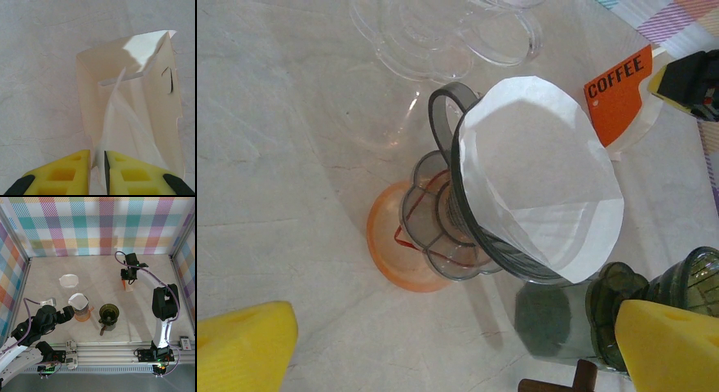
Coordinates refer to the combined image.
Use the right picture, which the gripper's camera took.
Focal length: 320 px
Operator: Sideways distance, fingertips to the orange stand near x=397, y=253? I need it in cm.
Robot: Left: 5.0 cm.
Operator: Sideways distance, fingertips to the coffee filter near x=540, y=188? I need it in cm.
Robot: Right: 5.4 cm.
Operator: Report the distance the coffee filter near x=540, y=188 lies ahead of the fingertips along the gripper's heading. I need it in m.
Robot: About 0.115 m.
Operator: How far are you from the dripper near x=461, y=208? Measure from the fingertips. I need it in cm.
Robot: About 5.9 cm.
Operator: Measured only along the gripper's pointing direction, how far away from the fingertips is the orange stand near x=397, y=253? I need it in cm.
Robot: About 16.6 cm.
